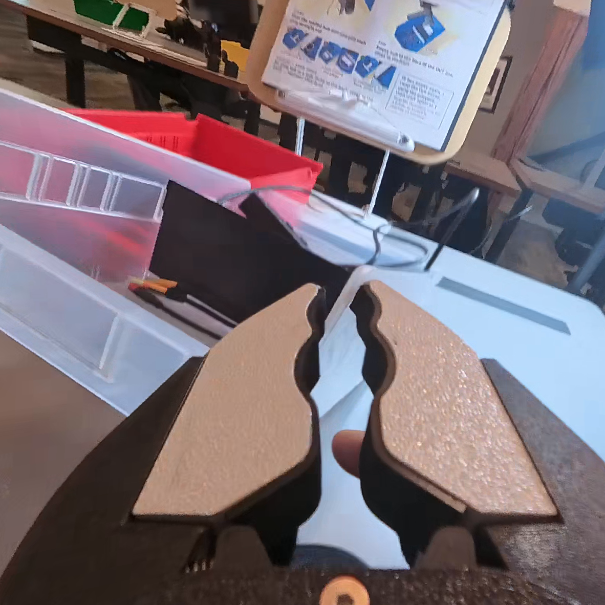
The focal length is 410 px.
1. Let me check the distance from the spot at pixel (x=101, y=183) to the spot at pixel (x=269, y=47). [cm] Format: JSON
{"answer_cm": 47.0}
2. how far between the spot at pixel (x=565, y=587) and the spot at pixel (x=552, y=27)
[cm] Format: JSON
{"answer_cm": 299.1}
3. how far away is the spot at pixel (x=101, y=183) from the camera in this shot
[cm] Format: JSON
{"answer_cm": 26.7}
4. In three-dimensional space, how far apart are the spot at pixel (x=330, y=561) and the spot at pixel (x=565, y=46), in cm? Format: JSON
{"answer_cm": 285.4}
5. Camera-to-spot at pixel (x=544, y=428) range, in cm? Format: JSON
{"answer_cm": 7.2}
